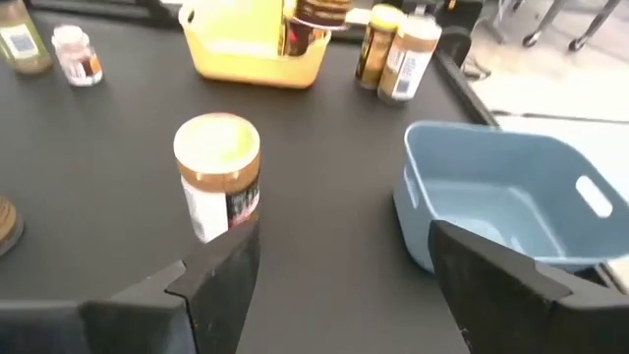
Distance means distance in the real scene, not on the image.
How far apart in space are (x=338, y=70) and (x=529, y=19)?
433.8cm

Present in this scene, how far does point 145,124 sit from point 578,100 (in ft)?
10.534

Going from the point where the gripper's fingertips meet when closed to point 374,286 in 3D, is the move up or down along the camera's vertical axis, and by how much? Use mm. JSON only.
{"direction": "down", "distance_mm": 79}

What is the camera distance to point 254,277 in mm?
98

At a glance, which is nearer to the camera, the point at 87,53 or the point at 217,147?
the point at 217,147

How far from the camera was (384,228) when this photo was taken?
33.2cm

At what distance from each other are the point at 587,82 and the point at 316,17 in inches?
136.83

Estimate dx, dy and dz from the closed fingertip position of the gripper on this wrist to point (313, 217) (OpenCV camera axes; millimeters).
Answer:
(-13, 22, 219)

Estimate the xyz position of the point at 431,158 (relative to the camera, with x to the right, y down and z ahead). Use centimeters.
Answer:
(13.2, -2.2, 36.1)

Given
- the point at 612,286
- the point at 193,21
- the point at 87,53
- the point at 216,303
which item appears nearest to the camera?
the point at 216,303

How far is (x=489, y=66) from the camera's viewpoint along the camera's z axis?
106.97 inches

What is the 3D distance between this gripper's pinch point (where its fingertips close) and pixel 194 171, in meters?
0.132

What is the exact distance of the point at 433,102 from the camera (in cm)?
51.7

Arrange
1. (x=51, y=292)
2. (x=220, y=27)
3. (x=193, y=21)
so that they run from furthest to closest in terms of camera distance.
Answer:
1. (x=220, y=27)
2. (x=193, y=21)
3. (x=51, y=292)

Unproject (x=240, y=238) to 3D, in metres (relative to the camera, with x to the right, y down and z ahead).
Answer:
(-0.021, 0.016, 0.087)

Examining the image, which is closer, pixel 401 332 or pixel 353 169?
pixel 401 332

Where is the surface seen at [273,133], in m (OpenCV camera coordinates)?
(-0.053, -0.058, 0.407)

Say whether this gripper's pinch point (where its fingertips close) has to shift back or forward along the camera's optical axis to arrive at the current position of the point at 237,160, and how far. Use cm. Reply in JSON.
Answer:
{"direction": "forward", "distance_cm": 10.5}

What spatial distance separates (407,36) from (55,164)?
43.8cm

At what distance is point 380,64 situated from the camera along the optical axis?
48.3cm

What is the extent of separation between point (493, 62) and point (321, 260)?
3.143 m

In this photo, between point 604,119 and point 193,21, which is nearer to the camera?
point 193,21

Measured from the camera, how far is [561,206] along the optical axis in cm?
34.7

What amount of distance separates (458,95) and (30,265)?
590 millimetres

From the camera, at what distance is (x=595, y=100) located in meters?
2.575

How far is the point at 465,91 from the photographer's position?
20.78 inches

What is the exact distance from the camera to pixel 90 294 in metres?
0.245
